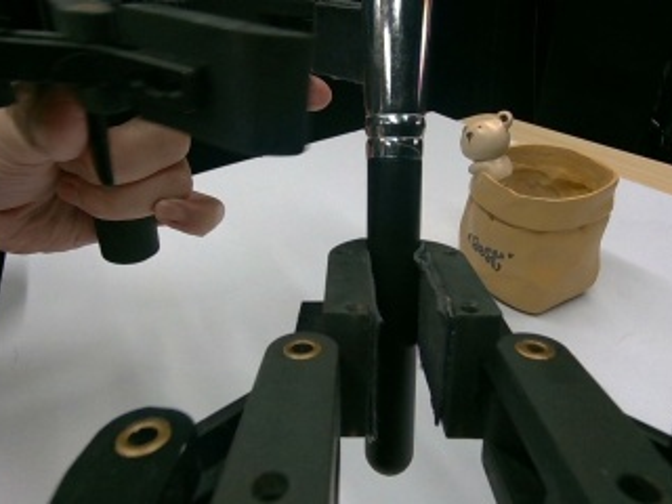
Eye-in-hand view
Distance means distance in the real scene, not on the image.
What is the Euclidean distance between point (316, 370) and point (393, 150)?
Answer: Approx. 39 millimeters
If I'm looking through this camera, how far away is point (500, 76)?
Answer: Approx. 1437 millimeters
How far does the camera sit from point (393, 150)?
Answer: Approx. 78 millimeters
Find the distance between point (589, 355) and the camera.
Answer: Approx. 231 millimeters
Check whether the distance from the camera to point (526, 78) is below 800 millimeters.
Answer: No
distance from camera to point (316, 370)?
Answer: Approx. 63 millimeters
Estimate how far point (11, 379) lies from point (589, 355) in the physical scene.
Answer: Approx. 323 millimeters
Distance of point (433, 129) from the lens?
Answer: Approx. 553 millimeters
